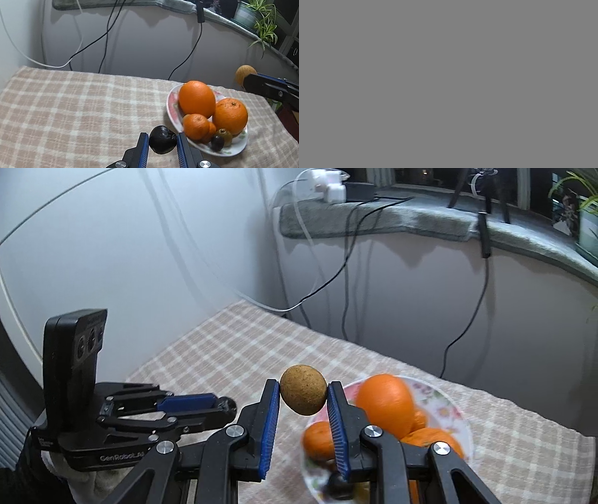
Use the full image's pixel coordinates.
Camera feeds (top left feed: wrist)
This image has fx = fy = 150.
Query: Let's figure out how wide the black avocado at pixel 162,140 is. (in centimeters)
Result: Something like 2.5 centimeters.
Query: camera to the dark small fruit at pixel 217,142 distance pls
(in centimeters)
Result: Maybe 20.6 centimeters.
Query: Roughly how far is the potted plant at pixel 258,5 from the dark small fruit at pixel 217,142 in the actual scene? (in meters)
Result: I'd say 0.620 meters.
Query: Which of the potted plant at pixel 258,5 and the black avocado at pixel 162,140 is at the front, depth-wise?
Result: I'd say the black avocado.
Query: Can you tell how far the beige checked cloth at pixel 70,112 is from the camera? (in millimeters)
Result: Its depth is about 209 millimeters.
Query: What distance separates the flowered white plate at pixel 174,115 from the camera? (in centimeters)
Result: Around 24.3 centimeters.
